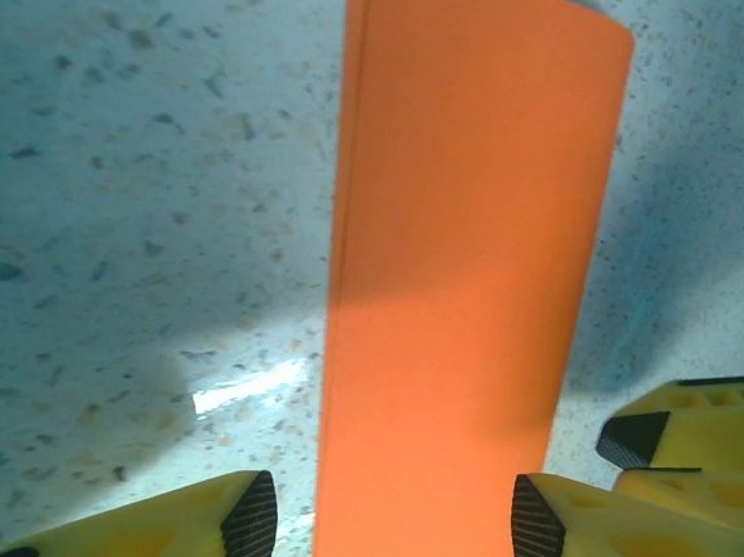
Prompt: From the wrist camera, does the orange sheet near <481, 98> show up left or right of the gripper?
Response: Right.

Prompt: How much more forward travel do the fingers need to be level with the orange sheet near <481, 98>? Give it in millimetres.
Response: 69 millimetres.

